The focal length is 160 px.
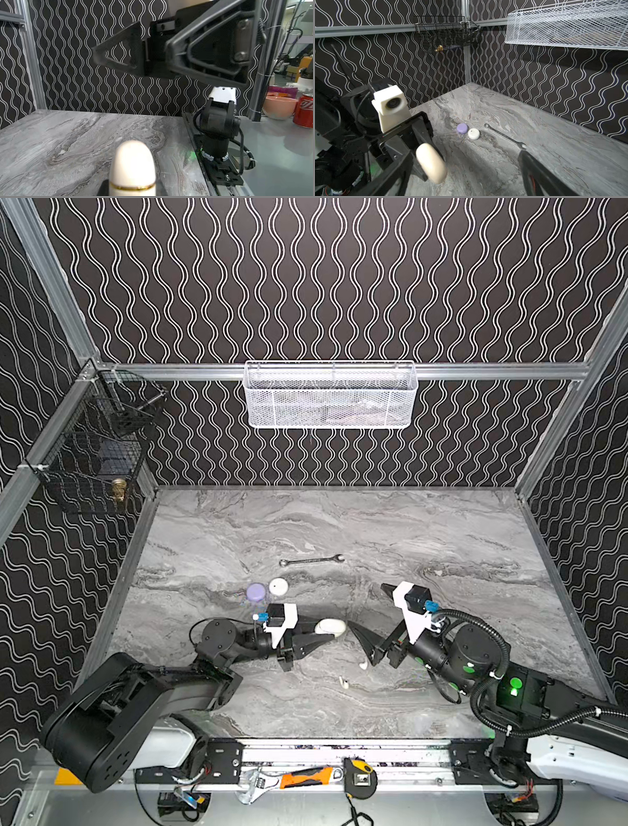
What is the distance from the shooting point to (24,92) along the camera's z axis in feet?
2.176

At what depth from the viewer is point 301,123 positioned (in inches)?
26.93

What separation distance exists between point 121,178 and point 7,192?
42.1 centimetres

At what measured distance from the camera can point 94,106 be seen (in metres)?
0.761

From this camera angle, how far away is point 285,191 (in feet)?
1.255

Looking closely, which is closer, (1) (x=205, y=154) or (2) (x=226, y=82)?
(2) (x=226, y=82)

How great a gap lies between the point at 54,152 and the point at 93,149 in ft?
0.373

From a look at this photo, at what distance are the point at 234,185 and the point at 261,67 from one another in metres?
0.481

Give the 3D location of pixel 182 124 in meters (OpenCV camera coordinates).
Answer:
(0.099, 0.100, 0.644)

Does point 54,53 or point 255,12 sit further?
point 54,53

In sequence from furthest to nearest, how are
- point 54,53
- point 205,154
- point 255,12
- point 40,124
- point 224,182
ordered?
point 54,53
point 40,124
point 205,154
point 224,182
point 255,12

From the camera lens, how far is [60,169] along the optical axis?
1.226 feet

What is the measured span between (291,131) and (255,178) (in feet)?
1.154

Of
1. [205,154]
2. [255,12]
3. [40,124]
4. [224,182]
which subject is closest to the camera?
[255,12]

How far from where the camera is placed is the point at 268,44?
65.3 centimetres

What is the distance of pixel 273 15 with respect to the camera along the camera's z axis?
63.2 cm

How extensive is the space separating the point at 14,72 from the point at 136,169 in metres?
0.839

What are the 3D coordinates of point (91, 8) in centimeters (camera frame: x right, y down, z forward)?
(-28.1, -35.5, 63.4)

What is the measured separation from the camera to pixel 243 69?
0.438 ft

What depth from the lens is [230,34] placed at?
0.416 feet

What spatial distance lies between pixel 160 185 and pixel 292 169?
0.517 m

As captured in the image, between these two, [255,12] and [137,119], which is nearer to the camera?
[255,12]

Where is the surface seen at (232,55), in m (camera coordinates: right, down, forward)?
(0.057, -0.030, 0.130)
